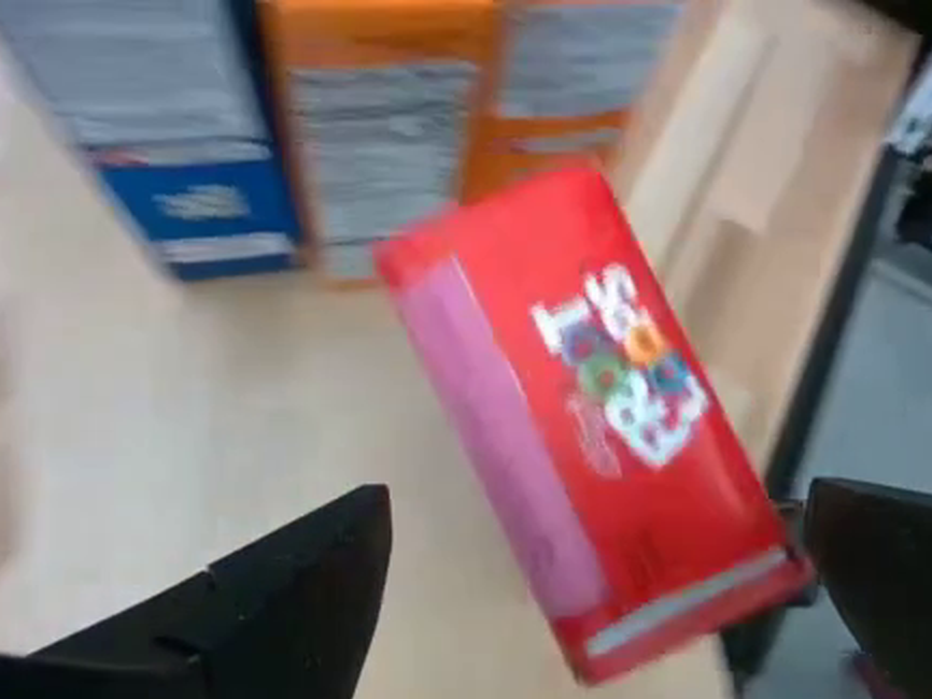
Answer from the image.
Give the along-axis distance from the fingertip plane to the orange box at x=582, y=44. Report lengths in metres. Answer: 0.064
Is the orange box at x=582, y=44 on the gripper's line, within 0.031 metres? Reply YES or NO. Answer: NO
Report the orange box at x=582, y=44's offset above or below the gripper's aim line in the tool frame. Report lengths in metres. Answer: 0.074 up
